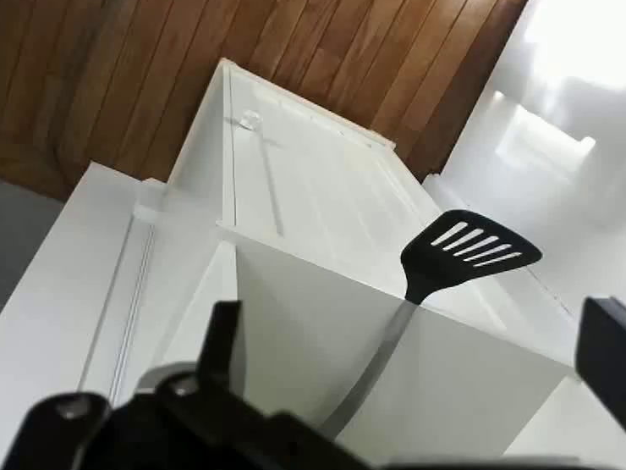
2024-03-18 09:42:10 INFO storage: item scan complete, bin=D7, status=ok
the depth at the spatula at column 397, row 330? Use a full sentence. Seen from the camera, the spatula at column 397, row 330 lies at a depth of 56.0 cm.
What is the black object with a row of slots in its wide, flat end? It is a slotted spatula.
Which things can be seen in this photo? A black slotted spatula, white furniture with a knob, brown wooden planks and parts of a dark gripper are in view.
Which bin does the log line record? Bin D7
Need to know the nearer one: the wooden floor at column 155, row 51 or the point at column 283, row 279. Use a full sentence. Checking the wooden floor at column 155, row 51 against the point at column 283, row 279, the one with less depth is the point at column 283, row 279.
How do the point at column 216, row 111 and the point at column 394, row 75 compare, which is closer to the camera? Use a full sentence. From the camera's viewpoint, the closer of the point at column 216, row 111 and the point at column 394, row 75 is the point at column 216, row 111.
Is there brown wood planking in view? Yes, brown wooden planks run across the top of the photo.
